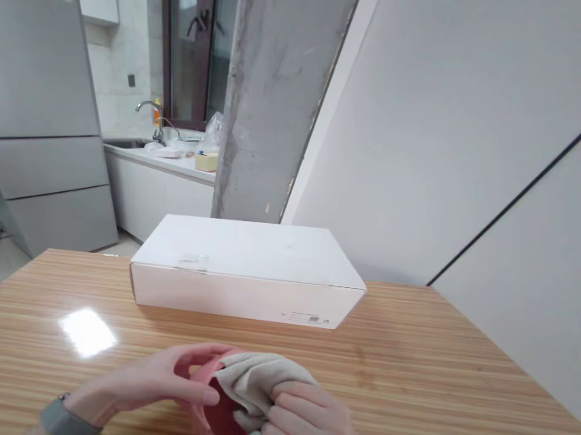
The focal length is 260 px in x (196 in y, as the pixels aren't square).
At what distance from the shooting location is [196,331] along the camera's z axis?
363mm

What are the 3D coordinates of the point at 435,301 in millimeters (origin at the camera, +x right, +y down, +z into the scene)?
(274, 226, 620)

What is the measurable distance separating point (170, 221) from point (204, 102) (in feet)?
5.108

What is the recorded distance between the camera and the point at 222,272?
362 millimetres

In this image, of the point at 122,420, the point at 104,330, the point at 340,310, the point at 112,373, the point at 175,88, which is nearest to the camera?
the point at 112,373

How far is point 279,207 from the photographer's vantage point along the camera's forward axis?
0.743 m

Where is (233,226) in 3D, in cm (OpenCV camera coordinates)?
(-11.8, 2.4, 55.2)

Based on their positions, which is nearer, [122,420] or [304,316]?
[122,420]

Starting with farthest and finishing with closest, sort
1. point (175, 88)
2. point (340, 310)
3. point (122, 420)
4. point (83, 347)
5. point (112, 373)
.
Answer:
1. point (175, 88)
2. point (340, 310)
3. point (83, 347)
4. point (122, 420)
5. point (112, 373)

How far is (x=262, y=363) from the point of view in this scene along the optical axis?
231mm

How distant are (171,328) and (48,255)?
1.214 ft

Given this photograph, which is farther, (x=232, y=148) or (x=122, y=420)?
(x=232, y=148)

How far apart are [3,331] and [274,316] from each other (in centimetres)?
42.8

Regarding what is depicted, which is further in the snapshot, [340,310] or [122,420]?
[340,310]

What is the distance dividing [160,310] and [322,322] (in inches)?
10.66

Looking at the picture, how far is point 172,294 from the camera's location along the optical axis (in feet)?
1.212

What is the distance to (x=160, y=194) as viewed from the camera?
1.249m

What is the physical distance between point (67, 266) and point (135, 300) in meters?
0.206

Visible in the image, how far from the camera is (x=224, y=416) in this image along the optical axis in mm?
207

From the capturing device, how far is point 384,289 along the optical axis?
624 mm

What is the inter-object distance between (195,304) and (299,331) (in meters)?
0.178

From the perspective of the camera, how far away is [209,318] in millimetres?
397

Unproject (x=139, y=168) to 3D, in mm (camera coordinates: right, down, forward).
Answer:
(-795, -370, 1290)
